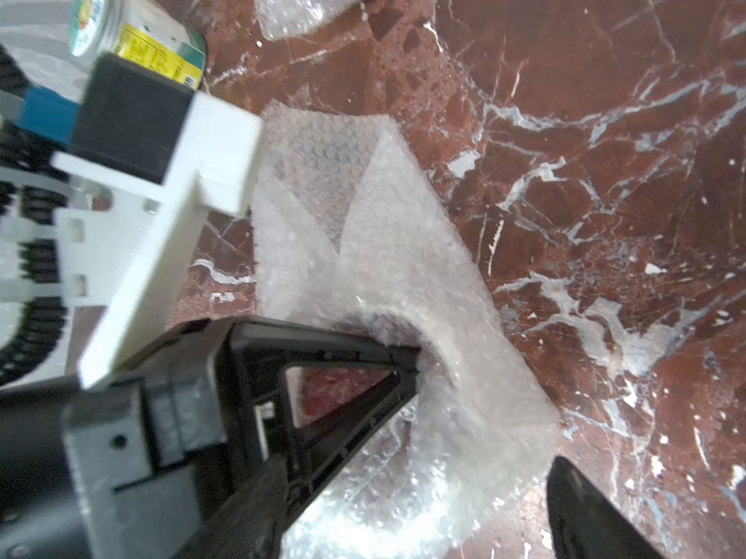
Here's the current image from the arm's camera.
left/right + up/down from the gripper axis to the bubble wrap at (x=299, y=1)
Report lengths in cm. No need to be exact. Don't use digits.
left: eight centimetres, up: fourteen centimetres

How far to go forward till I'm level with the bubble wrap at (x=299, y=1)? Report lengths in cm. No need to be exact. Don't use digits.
twenty-one centimetres

